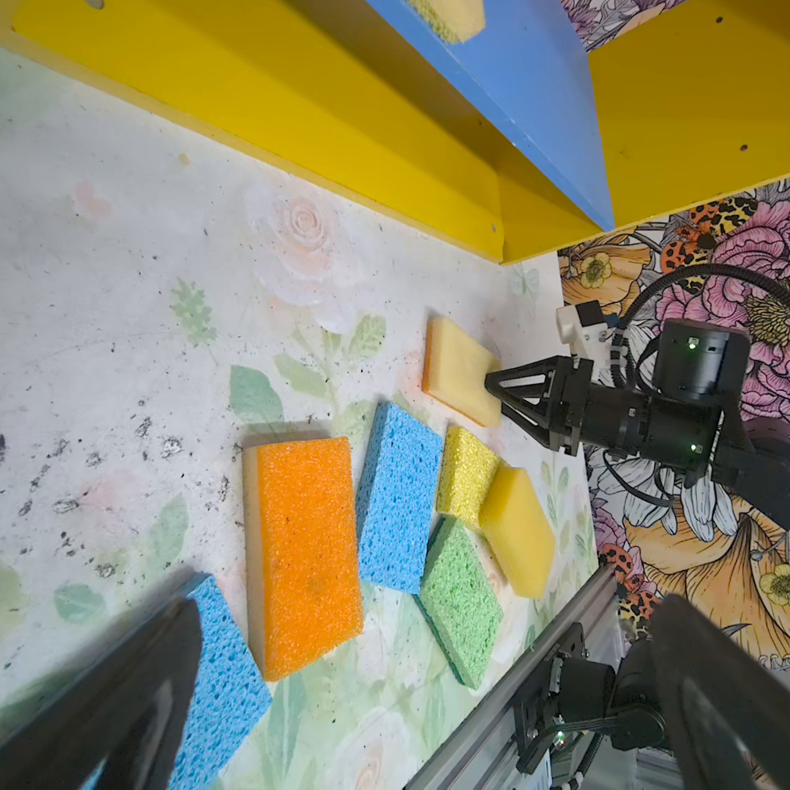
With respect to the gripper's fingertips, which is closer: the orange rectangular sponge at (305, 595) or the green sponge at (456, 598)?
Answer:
The orange rectangular sponge
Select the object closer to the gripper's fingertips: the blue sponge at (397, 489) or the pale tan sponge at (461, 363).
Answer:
The blue sponge
